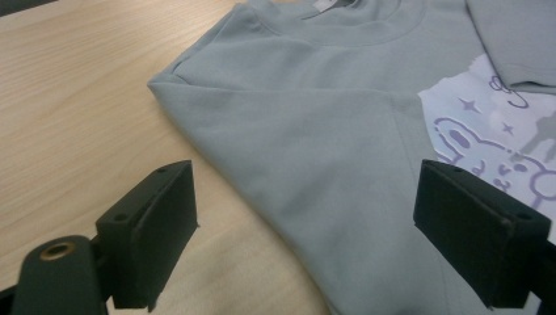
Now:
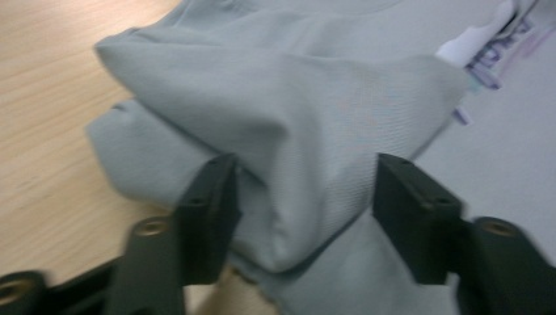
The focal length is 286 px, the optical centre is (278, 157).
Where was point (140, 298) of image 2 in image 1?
on the gripper
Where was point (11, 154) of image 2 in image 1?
out of view
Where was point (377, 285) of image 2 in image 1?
out of view
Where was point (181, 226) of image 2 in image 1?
on the gripper
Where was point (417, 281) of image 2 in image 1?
on the gripper
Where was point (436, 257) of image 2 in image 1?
on the gripper
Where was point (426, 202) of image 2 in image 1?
on the gripper
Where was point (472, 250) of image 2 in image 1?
on the gripper
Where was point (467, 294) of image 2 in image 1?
on the gripper
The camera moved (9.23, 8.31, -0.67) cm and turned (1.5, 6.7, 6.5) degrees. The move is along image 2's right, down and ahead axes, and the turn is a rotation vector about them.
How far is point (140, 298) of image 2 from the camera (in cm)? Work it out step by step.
Same point in image 1: it moves with the camera, so can't triangulate
Depth by eye ≈ 4.8 cm
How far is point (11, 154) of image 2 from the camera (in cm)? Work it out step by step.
Same point in image 1: out of view, so can't triangulate
Depth by eye ≈ 11.8 cm
